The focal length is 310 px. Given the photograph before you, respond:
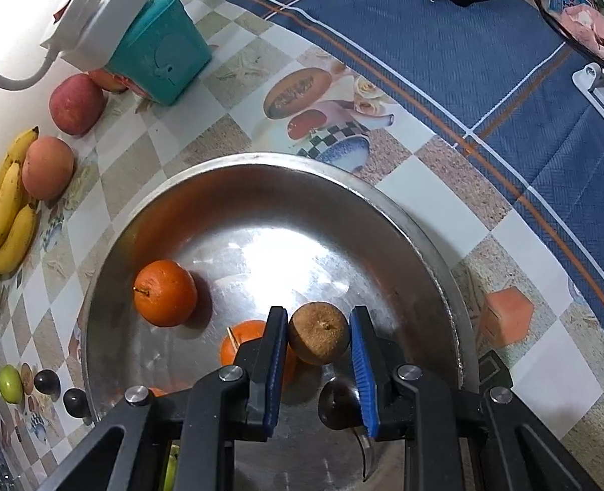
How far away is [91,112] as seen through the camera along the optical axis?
0.27 metres

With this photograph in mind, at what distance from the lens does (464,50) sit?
169 mm

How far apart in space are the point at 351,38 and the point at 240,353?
230 millimetres

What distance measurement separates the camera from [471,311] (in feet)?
0.44

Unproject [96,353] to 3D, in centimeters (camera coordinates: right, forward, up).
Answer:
(-14.4, 17.1, -7.6)

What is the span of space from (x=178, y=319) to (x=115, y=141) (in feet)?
0.69

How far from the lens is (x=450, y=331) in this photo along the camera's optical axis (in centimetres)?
10.9

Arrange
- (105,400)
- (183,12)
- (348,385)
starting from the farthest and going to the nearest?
(183,12) → (105,400) → (348,385)

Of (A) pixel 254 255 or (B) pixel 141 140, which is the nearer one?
(A) pixel 254 255

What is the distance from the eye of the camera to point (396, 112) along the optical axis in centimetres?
17.2

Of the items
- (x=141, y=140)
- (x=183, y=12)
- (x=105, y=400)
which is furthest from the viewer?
(x=141, y=140)

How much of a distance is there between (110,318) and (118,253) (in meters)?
0.05

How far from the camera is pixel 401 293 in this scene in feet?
0.46

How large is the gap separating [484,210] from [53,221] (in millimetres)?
403

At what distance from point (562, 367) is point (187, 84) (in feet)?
1.14

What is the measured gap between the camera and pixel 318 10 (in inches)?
8.70

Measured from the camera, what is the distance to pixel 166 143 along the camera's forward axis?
0.23 m

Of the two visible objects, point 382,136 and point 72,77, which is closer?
point 382,136

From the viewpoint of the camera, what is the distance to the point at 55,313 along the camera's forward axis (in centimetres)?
23.4

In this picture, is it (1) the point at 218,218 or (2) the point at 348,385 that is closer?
(2) the point at 348,385

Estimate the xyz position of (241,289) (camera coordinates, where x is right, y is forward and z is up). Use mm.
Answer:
(-36, 177, -26)

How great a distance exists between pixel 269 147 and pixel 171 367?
15.9 cm

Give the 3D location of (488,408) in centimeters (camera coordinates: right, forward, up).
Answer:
(4.8, 6.1, -4.3)
